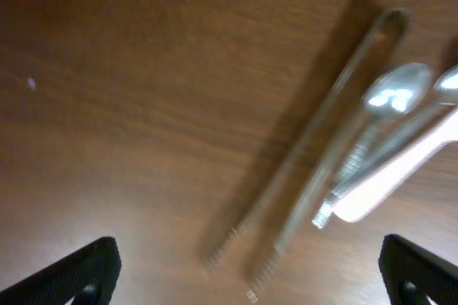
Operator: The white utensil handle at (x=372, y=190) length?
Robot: 9.5 cm
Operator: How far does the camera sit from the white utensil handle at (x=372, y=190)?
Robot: 20.4 cm
